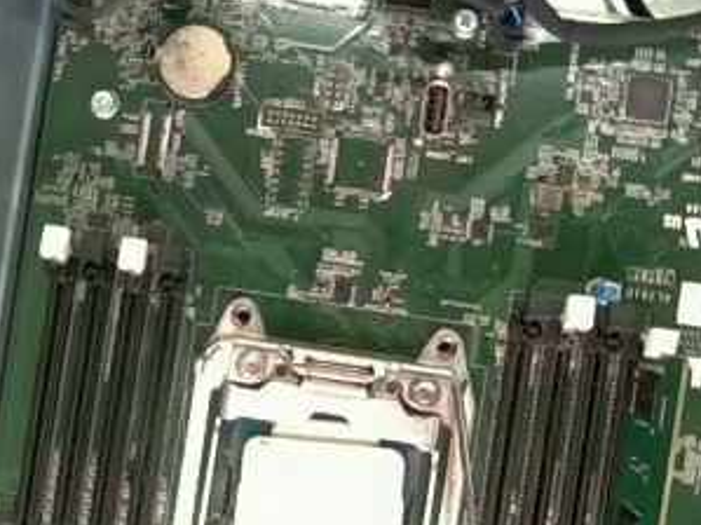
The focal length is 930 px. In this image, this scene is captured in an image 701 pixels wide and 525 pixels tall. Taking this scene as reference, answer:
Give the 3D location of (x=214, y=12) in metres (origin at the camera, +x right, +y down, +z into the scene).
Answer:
(-0.038, -0.069, 0.254)

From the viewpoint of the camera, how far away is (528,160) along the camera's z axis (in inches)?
10.16

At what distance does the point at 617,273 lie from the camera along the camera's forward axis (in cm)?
25.9

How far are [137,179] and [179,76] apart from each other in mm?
30

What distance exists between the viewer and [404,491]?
0.250m

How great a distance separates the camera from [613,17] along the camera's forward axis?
26.8cm

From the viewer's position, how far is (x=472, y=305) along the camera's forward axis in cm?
25.6

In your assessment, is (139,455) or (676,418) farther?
(139,455)

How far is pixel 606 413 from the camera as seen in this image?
0.253 meters

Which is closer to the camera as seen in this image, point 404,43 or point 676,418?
point 676,418

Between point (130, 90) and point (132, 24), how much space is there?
0.018 m

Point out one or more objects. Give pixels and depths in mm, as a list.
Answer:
- green motherboard (448,183): 257 mm
- cpu cover (317,380): 248 mm

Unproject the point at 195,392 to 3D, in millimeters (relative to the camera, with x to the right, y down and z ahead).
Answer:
(-42, 35, 249)

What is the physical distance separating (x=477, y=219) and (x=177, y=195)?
0.082m

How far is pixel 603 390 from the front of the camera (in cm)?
25.3

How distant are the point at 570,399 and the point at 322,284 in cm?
7.2

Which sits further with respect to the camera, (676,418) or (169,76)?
(169,76)

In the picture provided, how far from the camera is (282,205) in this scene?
254 mm
